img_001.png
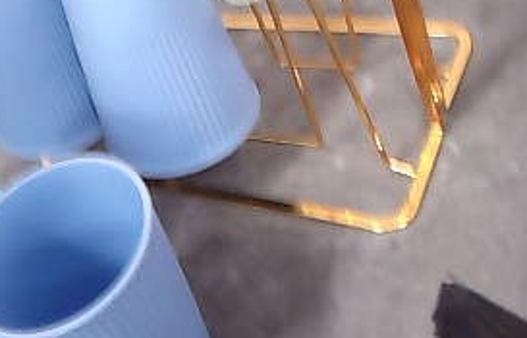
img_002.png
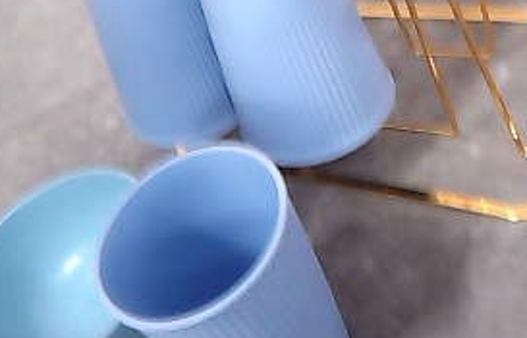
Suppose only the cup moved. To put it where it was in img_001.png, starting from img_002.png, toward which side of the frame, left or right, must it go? left
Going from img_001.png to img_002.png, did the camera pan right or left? left
